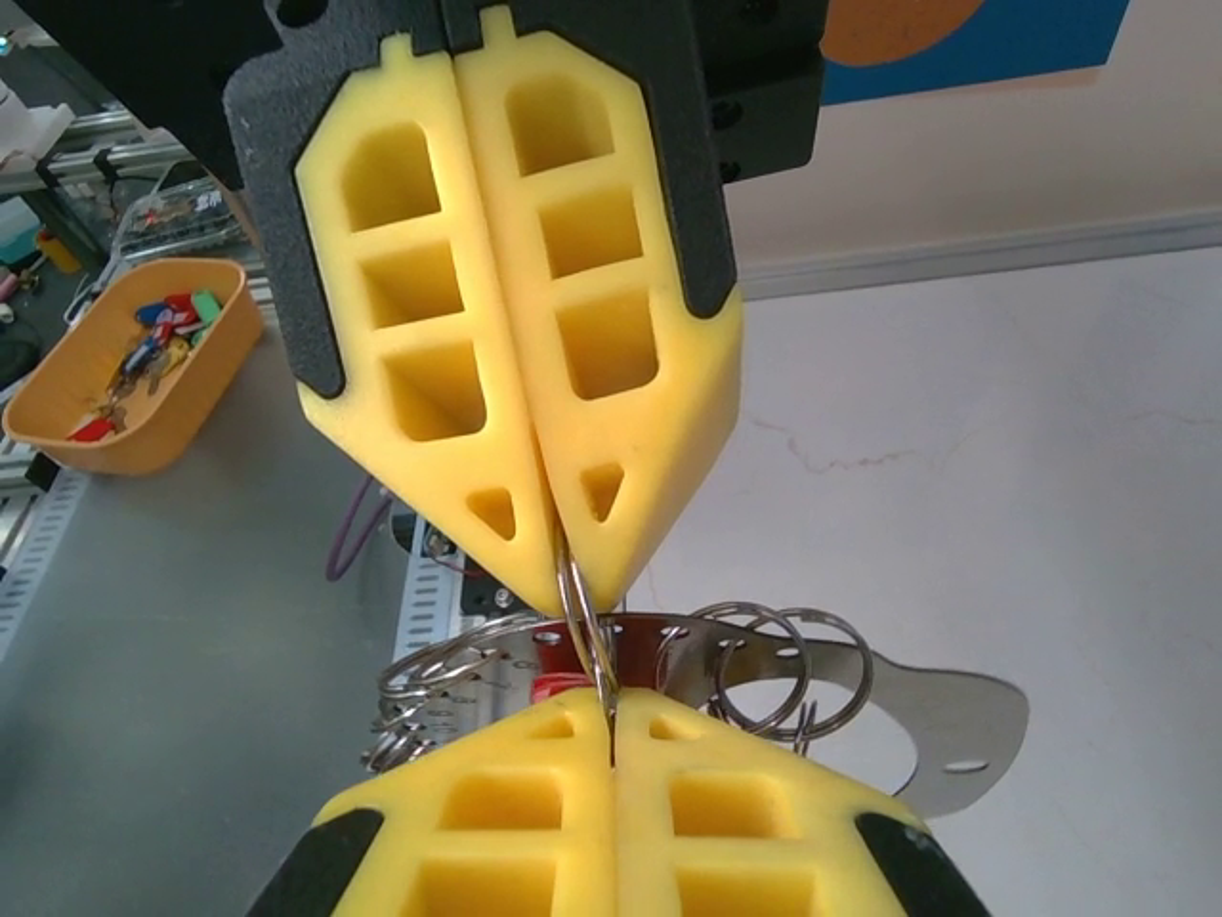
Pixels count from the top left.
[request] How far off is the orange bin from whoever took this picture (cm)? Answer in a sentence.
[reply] The distance between the lens and the orange bin is 72.8 centimetres.
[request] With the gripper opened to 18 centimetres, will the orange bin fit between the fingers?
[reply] nope
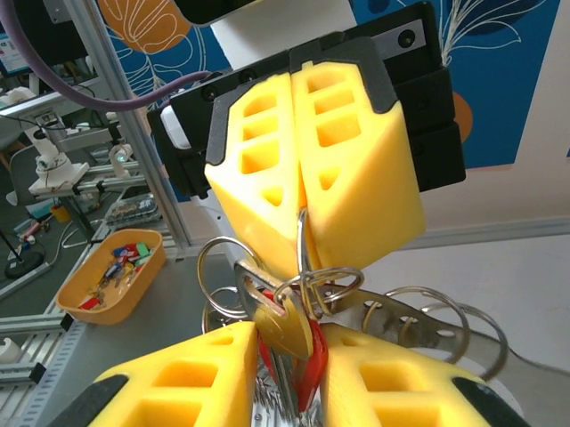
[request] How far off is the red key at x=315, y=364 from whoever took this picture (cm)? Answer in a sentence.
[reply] The distance between the lens and the red key at x=315, y=364 is 7.9 centimetres.
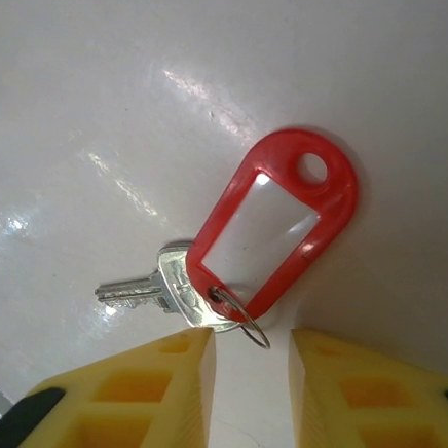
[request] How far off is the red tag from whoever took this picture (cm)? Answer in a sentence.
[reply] The distance between the lens and the red tag is 7.2 centimetres.
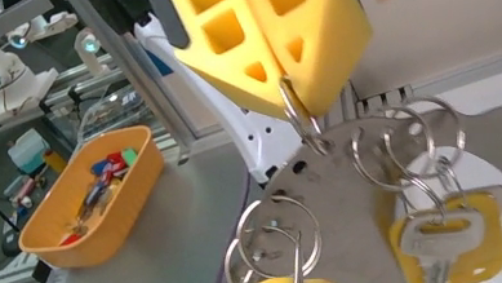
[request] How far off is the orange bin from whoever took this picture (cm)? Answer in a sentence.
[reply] The distance between the lens and the orange bin is 80.2 centimetres.
